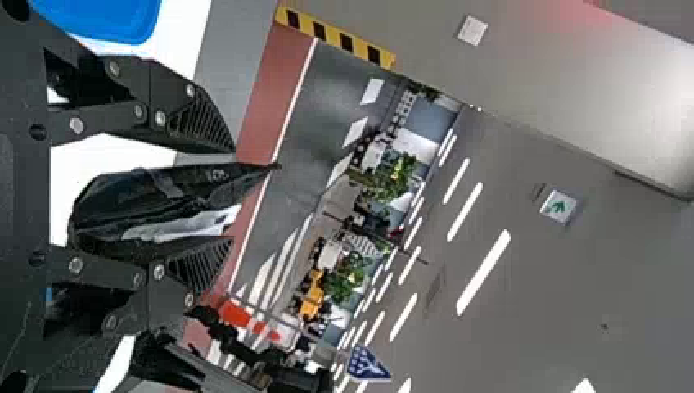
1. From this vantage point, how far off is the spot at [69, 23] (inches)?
Approx. 10.6 inches.
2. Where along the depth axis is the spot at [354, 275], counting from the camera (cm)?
Approx. 1143.4 centimeters.
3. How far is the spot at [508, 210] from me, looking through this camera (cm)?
Approx. 465.0 centimeters.
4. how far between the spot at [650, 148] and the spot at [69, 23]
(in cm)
Approx. 256.2 centimeters.
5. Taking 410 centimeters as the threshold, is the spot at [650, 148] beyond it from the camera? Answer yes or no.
No.
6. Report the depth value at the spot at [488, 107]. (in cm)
Approx. 210.0 centimeters.
